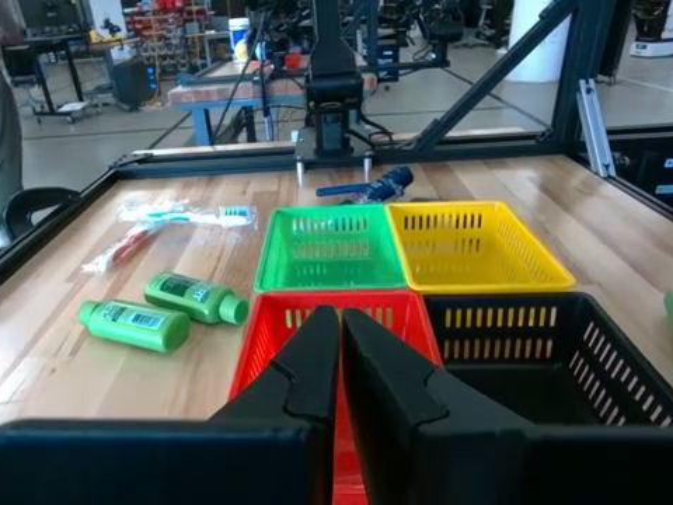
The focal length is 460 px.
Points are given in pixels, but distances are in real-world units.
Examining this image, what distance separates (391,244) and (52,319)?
1.041 feet

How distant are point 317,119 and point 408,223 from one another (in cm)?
33.8

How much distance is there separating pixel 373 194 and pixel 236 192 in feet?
0.700

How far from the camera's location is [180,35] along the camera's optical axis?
420.6 centimetres

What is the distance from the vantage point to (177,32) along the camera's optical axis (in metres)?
4.205

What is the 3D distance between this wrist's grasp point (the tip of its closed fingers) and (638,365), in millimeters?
232

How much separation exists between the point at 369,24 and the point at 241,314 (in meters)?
2.133

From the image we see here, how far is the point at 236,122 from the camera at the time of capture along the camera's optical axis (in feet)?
6.592

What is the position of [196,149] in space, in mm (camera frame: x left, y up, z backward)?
(263, 194, -835)

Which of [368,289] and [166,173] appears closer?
[368,289]

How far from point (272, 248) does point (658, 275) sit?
345mm

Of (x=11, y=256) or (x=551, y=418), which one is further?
(x=11, y=256)

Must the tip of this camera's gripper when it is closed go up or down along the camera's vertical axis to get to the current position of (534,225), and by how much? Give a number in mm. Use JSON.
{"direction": "up", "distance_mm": 51}

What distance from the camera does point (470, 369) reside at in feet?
1.081

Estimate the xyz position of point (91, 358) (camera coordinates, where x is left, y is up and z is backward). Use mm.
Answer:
(198, -86, -349)

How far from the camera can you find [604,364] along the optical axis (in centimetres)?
28.9

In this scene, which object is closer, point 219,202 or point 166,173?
point 219,202

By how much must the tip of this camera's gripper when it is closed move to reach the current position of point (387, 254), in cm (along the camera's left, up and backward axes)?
(-4.4, 1.8, -29.9)

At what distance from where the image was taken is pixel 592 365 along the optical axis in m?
0.300

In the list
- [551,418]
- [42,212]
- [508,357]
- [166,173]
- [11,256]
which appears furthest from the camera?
[166,173]

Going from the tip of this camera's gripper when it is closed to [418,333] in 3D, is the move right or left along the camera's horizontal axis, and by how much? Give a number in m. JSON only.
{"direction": "right", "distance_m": 0.050}

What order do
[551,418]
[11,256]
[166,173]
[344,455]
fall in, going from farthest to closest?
[166,173] > [11,256] > [551,418] > [344,455]

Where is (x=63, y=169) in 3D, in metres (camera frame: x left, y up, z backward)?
(2.042, 0.627, -3.224)

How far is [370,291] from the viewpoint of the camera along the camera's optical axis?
1.046 feet

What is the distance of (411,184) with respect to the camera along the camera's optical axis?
26.03 inches

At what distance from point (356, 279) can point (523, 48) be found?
0.459 m

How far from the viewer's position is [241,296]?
0.424 meters
